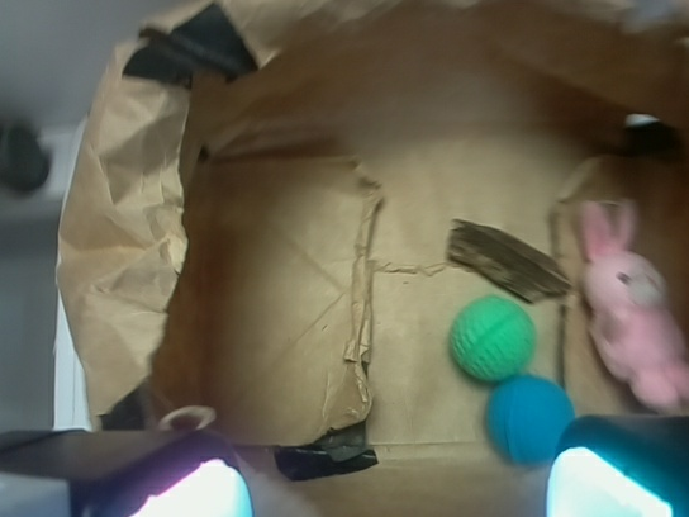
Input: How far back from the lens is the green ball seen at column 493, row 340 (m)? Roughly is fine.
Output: It's roughly 0.19m from the lens.
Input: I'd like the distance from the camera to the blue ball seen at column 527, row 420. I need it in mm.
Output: Looks like 185mm.
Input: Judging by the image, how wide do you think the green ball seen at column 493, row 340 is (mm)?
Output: Maybe 40mm.
